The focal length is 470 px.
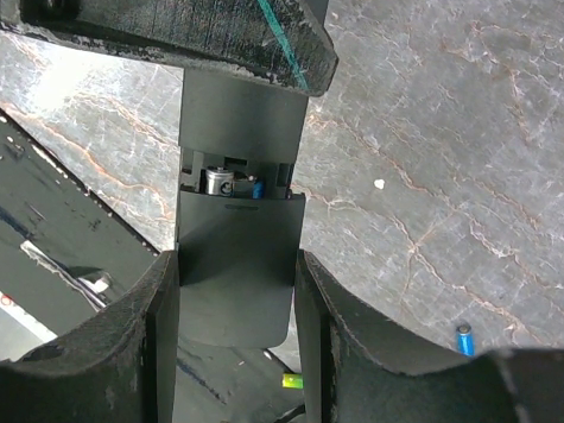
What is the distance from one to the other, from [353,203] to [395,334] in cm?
24.4

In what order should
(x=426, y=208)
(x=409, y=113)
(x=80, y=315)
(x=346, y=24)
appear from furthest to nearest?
(x=80, y=315) → (x=426, y=208) → (x=409, y=113) → (x=346, y=24)

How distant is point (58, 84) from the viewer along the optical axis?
0.953 feet

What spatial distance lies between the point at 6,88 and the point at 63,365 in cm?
29.2

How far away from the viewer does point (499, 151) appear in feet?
1.027

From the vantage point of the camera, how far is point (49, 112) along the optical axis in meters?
0.297

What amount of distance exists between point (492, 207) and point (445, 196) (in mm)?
33

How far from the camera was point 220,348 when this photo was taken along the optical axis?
1.215 feet

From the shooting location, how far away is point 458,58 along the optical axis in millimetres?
290

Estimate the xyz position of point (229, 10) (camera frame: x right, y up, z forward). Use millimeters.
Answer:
(-13, 51, 115)

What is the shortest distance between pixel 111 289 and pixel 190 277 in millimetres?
229

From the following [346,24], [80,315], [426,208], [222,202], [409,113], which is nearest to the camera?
[222,202]

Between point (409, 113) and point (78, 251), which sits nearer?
point (409, 113)

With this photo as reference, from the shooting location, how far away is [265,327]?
15.7cm

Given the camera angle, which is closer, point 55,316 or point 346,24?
point 346,24

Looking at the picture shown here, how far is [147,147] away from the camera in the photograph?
12.11 inches

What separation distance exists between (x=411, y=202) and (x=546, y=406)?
0.301 m

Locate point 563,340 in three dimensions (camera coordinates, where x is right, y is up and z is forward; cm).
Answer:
(21.4, -9.8, 37.1)

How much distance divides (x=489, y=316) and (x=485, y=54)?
0.192 metres

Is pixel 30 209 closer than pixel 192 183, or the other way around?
pixel 192 183

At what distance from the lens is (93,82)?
0.290 metres

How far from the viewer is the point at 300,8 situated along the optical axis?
11.6 cm

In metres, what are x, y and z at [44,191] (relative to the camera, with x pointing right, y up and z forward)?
(-0.169, 0.014, 0.317)
